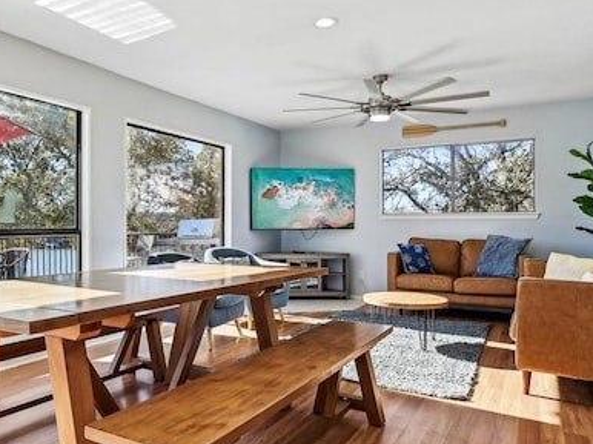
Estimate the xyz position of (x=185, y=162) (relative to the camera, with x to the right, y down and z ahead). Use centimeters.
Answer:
(-131, -69, 565)

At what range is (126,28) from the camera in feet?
11.3

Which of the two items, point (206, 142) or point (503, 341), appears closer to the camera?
point (503, 341)

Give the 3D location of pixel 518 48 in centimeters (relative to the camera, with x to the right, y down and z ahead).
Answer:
(173, -138, 419)

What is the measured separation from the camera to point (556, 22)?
3.69 meters

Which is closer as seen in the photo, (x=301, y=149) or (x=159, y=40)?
(x=159, y=40)

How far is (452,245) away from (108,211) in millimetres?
4086

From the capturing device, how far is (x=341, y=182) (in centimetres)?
698

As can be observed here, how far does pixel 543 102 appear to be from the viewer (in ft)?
19.9

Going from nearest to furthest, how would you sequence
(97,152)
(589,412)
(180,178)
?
(589,412) < (97,152) < (180,178)

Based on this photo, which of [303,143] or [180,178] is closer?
[180,178]

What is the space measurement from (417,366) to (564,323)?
104 centimetres

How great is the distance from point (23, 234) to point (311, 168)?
4251 millimetres

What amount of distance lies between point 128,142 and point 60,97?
0.90m

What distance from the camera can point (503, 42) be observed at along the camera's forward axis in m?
4.04

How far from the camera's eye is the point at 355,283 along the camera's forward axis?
23.1 ft

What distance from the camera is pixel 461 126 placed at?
6.35m

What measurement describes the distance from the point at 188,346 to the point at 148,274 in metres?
0.46

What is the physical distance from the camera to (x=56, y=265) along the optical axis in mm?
3976

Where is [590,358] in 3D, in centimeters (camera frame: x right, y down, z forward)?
(163, 77, 299)

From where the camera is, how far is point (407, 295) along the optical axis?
4589 millimetres

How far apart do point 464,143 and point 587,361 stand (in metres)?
4.02

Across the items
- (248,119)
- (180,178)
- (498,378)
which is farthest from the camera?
(248,119)
